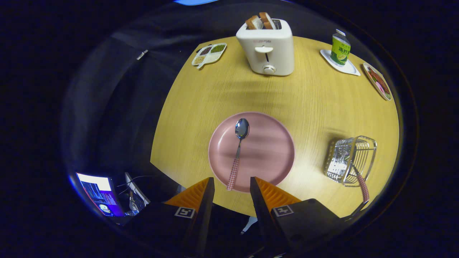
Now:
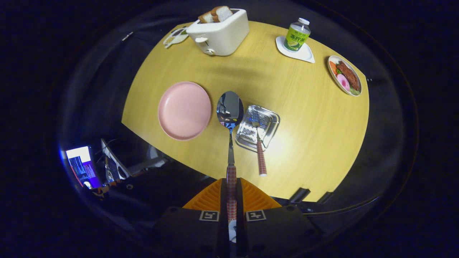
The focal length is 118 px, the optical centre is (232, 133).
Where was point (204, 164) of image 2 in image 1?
hidden
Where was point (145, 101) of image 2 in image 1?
[182, 137]
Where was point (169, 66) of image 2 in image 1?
[210, 91]
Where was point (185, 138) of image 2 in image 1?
hidden
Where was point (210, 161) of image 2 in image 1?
hidden
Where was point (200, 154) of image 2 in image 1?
hidden
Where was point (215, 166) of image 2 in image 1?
hidden
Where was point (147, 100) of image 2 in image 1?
[185, 135]
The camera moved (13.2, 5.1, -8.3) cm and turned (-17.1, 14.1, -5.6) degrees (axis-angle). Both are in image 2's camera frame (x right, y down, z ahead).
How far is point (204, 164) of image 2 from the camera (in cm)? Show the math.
Same point in image 1: hidden, so can't triangulate
Depth ≈ 37.5 cm
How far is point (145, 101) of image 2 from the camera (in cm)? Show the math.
Same point in image 1: (182, 137)
Lens distortion: too large to triangulate
Depth ≈ 40.0 cm
